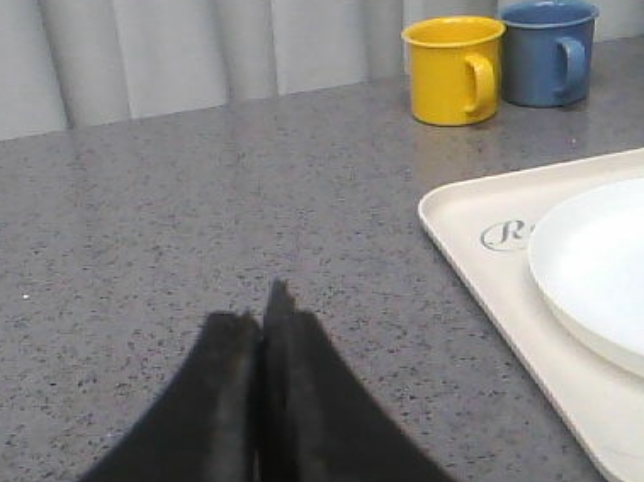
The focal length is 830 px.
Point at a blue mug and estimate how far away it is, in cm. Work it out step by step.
Location: (547, 38)
Endpoints: (503, 53), (590, 53)
Size in the image = 590 - 503 = 87 px
Real size ≈ 6.3 cm
Depth = focal length × real size / size in the image = 830 × 6.3 / 87 = 60.1 cm
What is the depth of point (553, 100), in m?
0.65
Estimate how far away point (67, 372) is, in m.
0.42
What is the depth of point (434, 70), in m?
0.63
